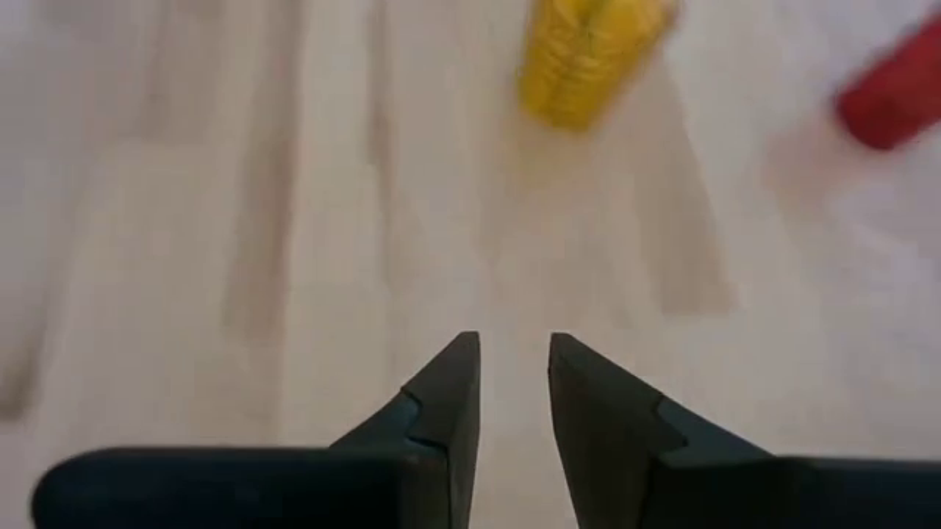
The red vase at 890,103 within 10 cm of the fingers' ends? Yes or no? No
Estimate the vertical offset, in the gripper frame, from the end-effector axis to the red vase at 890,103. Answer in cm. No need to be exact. Up by 5 cm
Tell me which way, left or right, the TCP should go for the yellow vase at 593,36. Right
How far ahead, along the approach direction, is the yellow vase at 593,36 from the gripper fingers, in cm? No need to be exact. 14 cm
